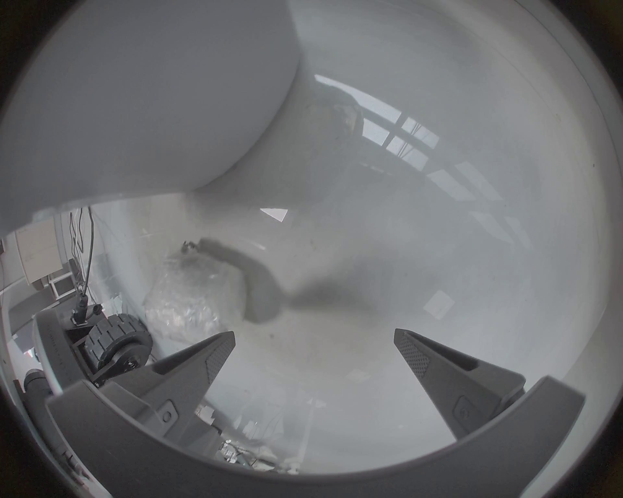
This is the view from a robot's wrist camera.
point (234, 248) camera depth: 0.12 meters.
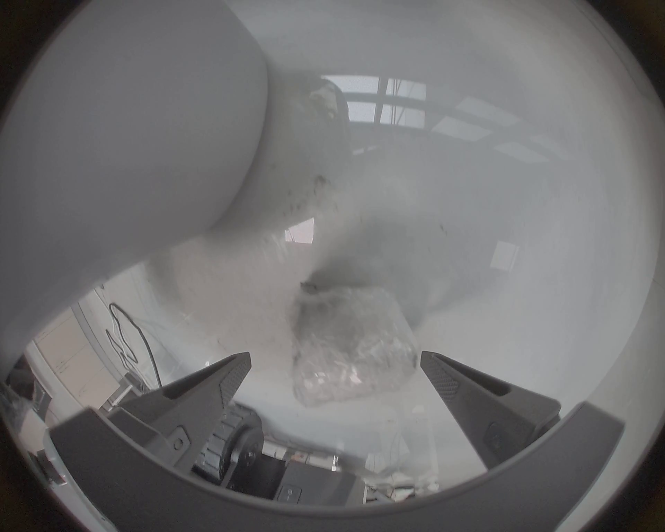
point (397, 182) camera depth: 0.09 meters.
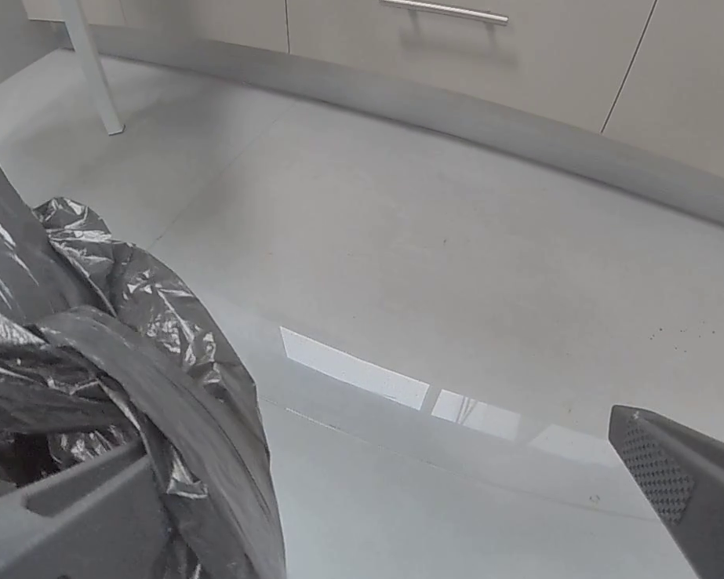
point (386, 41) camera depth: 0.46 meters.
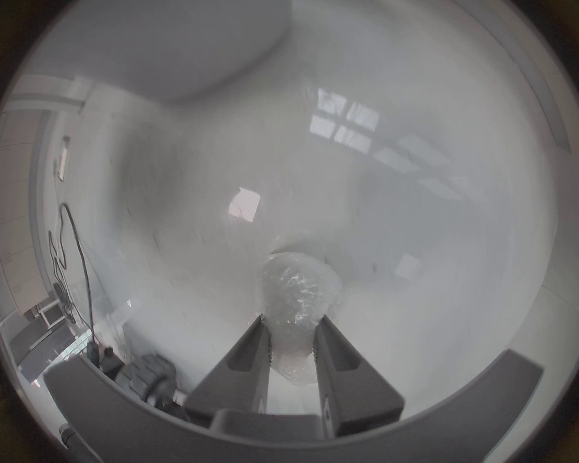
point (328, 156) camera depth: 0.10 meters.
